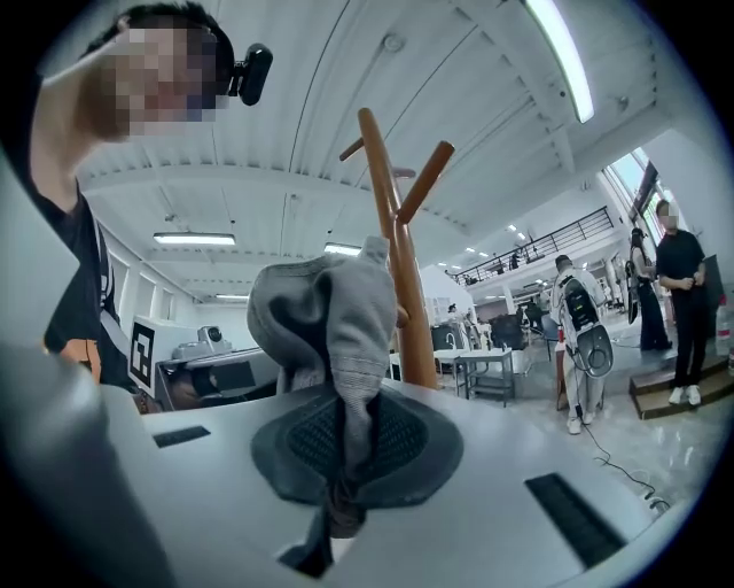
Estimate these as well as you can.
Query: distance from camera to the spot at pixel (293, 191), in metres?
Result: 1.56 metres
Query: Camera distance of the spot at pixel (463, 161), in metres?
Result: 1.47 metres
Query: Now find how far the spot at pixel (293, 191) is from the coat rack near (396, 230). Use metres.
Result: 1.86 metres
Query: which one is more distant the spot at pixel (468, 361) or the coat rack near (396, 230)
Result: The spot at pixel (468, 361)
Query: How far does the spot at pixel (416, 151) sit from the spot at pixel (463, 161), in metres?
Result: 0.58 metres
